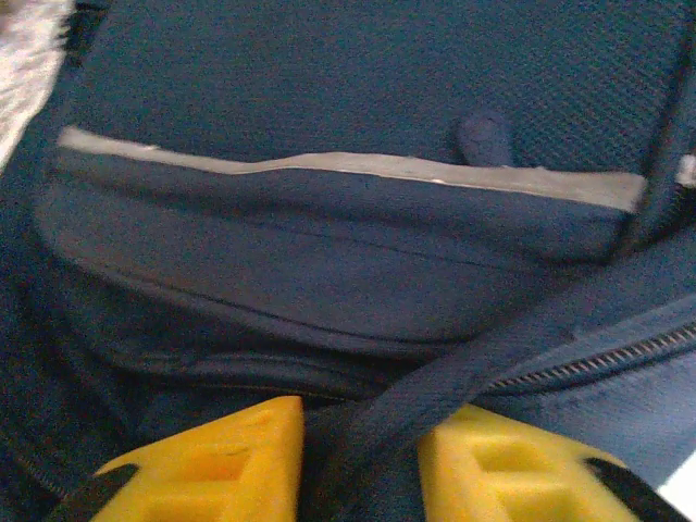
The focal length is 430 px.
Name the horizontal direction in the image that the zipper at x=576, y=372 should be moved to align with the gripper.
left
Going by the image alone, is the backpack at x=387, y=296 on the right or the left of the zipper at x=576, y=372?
left
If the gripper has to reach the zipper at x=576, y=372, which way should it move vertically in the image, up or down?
up
